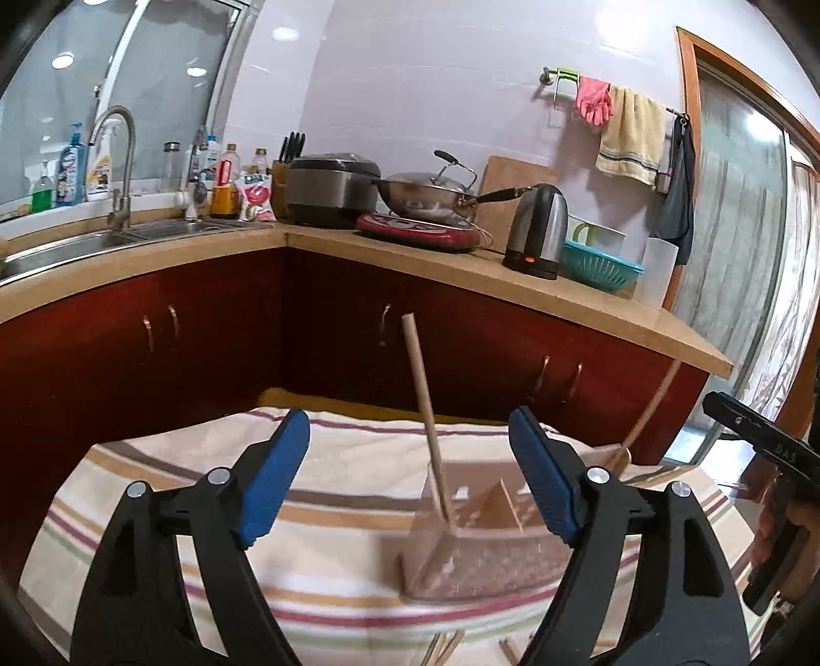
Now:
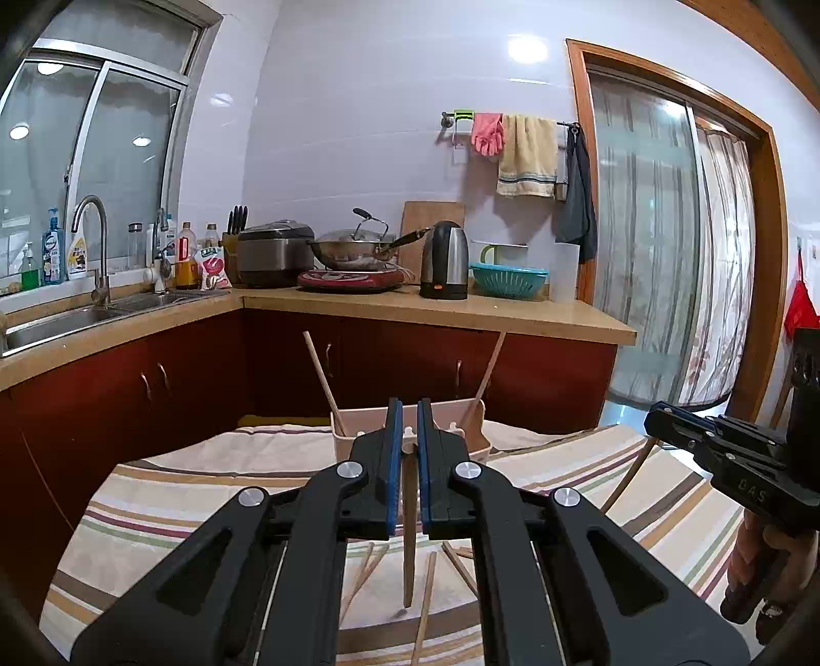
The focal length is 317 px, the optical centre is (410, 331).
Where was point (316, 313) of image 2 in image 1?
[375, 265]
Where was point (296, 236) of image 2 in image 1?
[361, 172]
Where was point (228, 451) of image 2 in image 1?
[240, 444]
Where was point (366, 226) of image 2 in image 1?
[450, 172]
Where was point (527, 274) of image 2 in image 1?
[623, 265]
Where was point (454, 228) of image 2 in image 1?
[557, 195]
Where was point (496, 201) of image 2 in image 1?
[591, 176]
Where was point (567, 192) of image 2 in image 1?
[669, 185]
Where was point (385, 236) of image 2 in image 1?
[471, 187]
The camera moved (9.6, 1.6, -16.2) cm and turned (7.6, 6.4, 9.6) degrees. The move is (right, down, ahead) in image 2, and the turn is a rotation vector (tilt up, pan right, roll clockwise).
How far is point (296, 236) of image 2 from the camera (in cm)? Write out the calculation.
Match in image 1: (361, 172)
Lens distortion: too large to triangulate
Depth ≈ 106.5 cm
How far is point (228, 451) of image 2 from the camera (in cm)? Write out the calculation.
Match in image 1: (240, 444)
Lens distortion: too large to triangulate
Depth ≈ 46.3 cm
